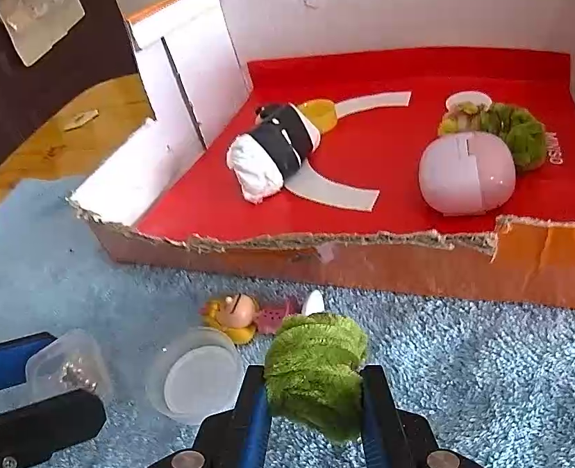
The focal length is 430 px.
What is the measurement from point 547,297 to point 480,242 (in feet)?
0.186

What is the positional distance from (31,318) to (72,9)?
57.09 inches

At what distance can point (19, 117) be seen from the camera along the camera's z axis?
44.57 inches

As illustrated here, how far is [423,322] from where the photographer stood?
15.7 centimetres

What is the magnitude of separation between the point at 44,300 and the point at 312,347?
20.5cm

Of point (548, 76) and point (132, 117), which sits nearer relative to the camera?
point (548, 76)

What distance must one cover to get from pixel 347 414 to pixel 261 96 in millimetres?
296

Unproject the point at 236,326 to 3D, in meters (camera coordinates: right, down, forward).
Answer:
(-0.020, 0.036, 0.166)

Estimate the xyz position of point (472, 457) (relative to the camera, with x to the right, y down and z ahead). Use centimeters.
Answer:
(5.8, 7.0, 11.3)

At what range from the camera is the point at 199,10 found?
287 millimetres

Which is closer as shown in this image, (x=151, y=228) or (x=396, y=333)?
(x=396, y=333)

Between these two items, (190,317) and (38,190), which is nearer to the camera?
(190,317)

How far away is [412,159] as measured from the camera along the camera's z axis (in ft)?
0.759

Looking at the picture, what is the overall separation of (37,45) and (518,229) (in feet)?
4.888

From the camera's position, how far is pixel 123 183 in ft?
0.796

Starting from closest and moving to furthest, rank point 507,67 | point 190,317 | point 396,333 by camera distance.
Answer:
1. point 396,333
2. point 190,317
3. point 507,67

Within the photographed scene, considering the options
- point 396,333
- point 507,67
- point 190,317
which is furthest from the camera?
point 507,67

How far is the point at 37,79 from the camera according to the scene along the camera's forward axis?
117.2cm

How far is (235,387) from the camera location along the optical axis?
6.18 inches

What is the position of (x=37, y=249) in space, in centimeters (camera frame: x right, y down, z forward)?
(-18.8, 0.8, 28.4)

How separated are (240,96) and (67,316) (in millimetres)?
222

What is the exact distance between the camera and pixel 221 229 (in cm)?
22.2

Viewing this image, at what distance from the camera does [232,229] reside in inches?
8.64
